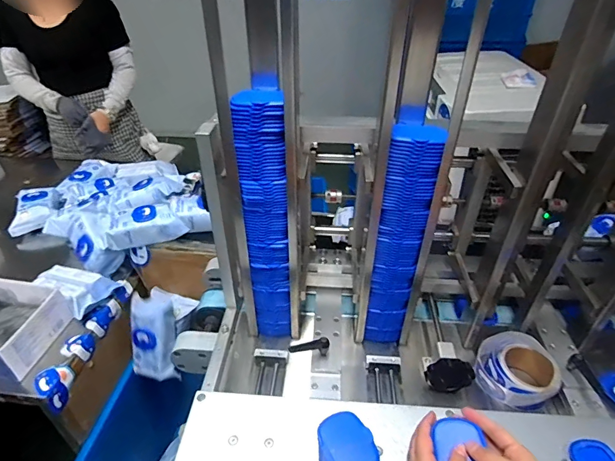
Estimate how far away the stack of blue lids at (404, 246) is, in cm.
63.0
